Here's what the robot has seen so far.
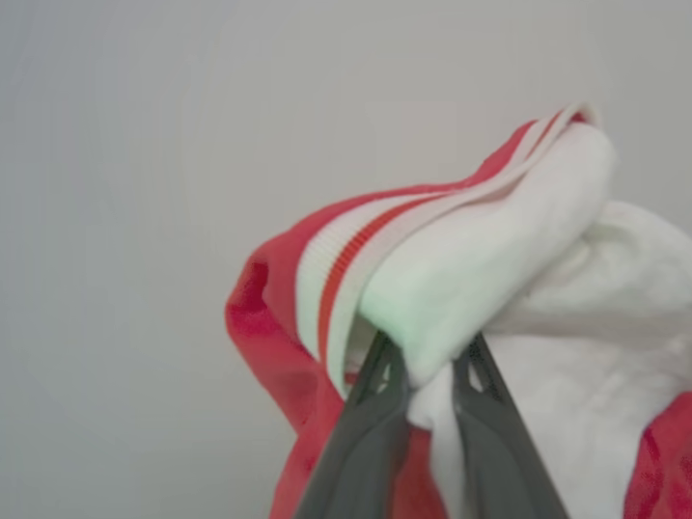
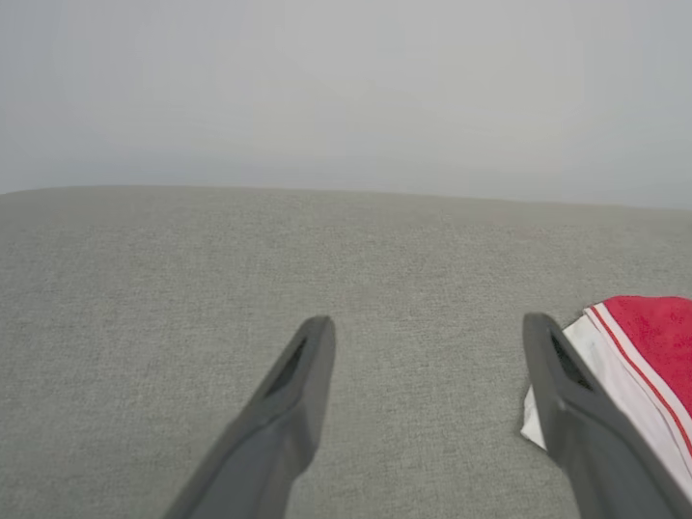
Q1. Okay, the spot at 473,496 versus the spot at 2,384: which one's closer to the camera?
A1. The spot at 473,496

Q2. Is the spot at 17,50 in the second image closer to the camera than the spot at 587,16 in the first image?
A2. No

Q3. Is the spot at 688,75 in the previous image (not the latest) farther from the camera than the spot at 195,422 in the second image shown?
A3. Yes

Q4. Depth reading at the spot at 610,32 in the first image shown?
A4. 39.3 centimeters

